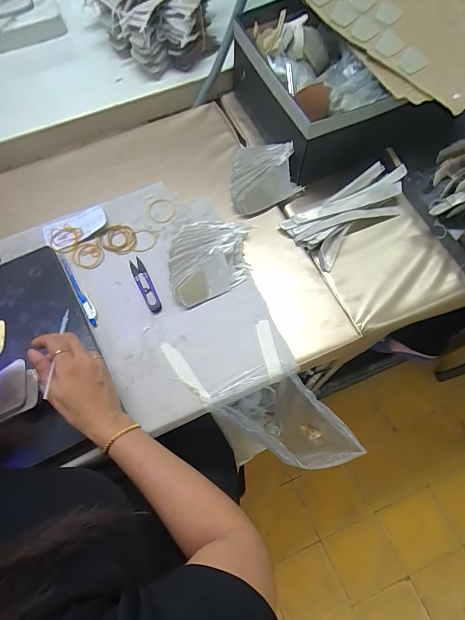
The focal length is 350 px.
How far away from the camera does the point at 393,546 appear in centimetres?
94.5

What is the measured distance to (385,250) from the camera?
574 millimetres

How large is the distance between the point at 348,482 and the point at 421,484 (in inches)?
9.08

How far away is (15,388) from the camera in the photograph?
1.347 feet

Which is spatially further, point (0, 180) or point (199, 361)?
point (0, 180)

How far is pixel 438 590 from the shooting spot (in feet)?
2.905

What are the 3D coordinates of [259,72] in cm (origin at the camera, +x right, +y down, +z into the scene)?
(4.1, -34.1, 59.5)

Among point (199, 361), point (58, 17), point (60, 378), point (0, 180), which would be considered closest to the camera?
point (60, 378)

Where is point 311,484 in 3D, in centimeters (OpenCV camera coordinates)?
(25.7, 57.6, 103.9)

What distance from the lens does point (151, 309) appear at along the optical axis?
522 millimetres

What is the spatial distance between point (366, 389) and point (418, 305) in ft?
2.370

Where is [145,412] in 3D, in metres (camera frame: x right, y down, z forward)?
(-0.119, 0.144, 0.455)

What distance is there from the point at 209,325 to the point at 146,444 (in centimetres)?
19.8

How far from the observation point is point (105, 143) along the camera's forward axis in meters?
0.673

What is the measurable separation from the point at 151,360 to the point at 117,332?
0.067 m

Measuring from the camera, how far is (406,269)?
1.821ft

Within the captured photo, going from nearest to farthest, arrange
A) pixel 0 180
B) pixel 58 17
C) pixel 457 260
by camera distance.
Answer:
pixel 457 260 < pixel 0 180 < pixel 58 17

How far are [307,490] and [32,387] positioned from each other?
0.922 m

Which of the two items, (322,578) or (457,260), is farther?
(322,578)

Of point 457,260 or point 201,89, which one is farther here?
point 201,89

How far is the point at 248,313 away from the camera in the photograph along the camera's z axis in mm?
516

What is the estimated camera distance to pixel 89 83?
727 millimetres

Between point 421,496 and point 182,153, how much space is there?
1.150 meters
